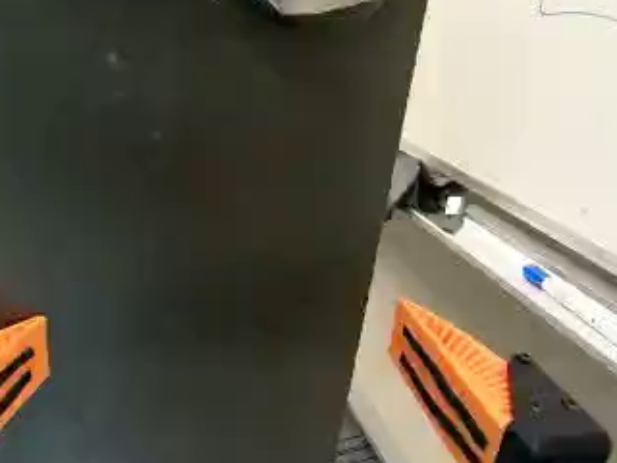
(1) Can you tell how much farther the camera is from point (442,201) than from the marker near (581,307)? Answer in mm. Roughly is fine.
Solution: In this image, point (442,201) is behind the marker near (581,307) by roughly 170 millimetres.
(2) Can you tell how much farther the camera is from point (378,350) than from point (469,91)? Answer in mm. Roughly is fine.
Solution: In this image, point (378,350) is behind point (469,91) by roughly 462 millimetres.
(3) Can you tell how much farther the camera is from point (376,321) than from point (575,120)? Answer in mm. Roughly is fine.
Solution: In this image, point (376,321) is behind point (575,120) by roughly 568 millimetres.
(4) Can you tell how much farther the camera is from point (417,313) than from point (496,365)? Answer in mm. Roughly is fine.
Solution: In this image, point (417,313) is behind point (496,365) by roughly 23 millimetres.
